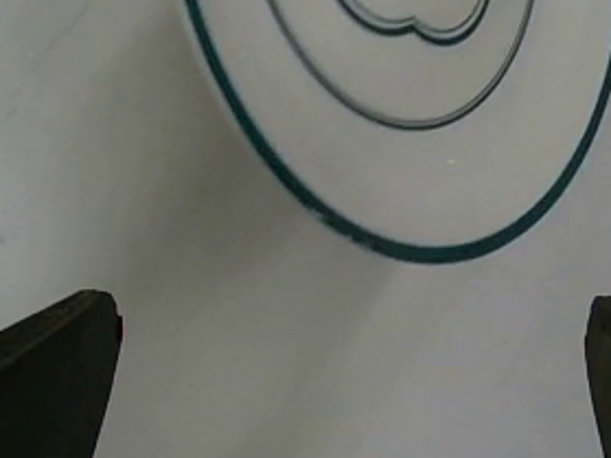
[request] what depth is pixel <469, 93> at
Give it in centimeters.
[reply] Close to 24.0 cm.
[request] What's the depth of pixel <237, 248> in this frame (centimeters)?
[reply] It's 41.0 cm away.
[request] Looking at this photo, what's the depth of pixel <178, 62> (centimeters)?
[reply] I'd estimate 39.8 cm.
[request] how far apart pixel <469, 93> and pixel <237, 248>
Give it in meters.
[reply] roughly 0.193 m
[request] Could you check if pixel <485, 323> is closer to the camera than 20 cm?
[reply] no
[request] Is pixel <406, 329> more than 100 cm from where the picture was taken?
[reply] no
